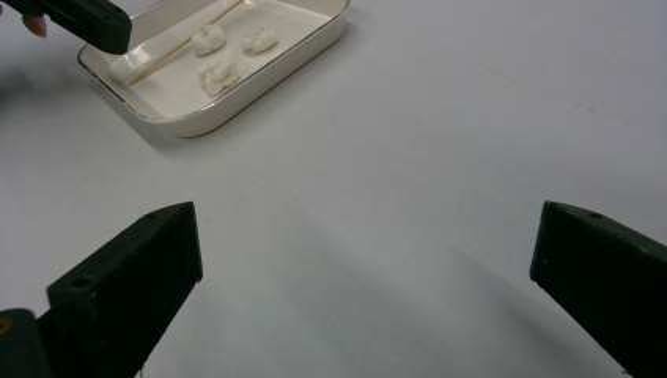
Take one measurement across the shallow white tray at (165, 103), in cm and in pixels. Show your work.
Physical span ≈ 15.8 cm
Edges: (105, 100), (336, 39)
Apparent span = sqrt((336 - 105)^2 + (100 - 39)^2) = 239 px
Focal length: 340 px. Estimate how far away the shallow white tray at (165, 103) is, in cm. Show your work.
Distance = focal length * physical span / apparent span = 340 * 15.8 / 239 = 22.5 cm
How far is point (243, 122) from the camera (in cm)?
18.7
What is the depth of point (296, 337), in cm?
11.3
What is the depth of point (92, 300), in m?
0.054
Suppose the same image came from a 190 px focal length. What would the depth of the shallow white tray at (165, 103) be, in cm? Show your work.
Distance = focal length * physical span / apparent span = 190 * 15.8 / 239 = 12.6 cm
